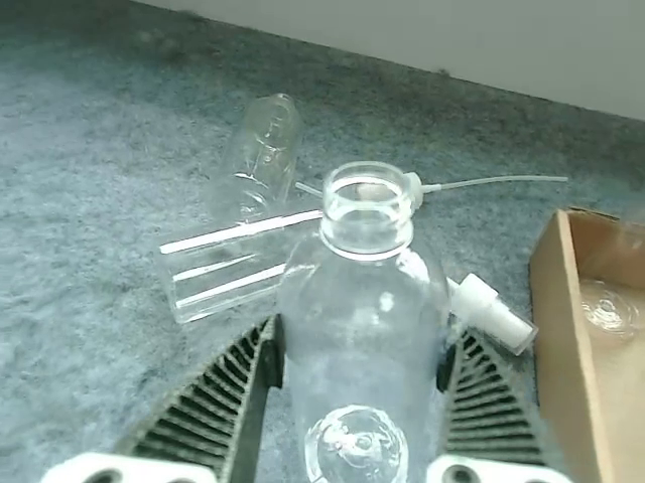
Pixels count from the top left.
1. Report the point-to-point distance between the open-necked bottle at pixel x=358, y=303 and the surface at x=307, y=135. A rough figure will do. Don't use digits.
Two hundred fifty-three millimetres
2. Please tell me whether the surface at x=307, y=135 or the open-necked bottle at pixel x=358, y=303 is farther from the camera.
The surface at x=307, y=135
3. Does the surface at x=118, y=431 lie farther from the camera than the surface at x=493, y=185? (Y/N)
N
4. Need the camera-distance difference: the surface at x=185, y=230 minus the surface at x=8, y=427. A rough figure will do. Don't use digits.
Eighty-one millimetres
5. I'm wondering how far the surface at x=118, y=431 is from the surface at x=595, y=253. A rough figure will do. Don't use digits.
Two hundred fifty-five millimetres
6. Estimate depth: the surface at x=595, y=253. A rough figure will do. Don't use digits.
Two hundred fifty-seven millimetres
